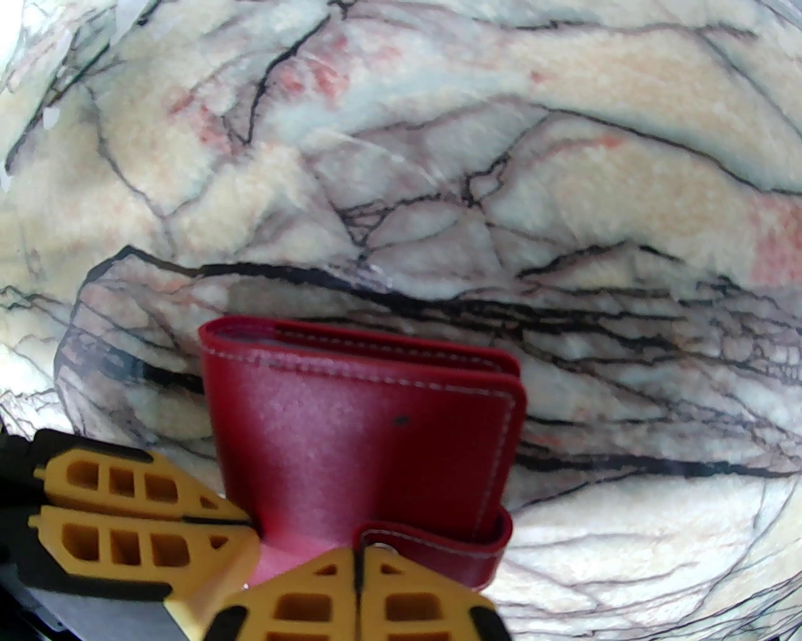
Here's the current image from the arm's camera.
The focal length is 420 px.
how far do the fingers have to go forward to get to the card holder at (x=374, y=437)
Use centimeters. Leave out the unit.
0.8
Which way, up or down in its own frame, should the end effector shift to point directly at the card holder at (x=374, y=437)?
up
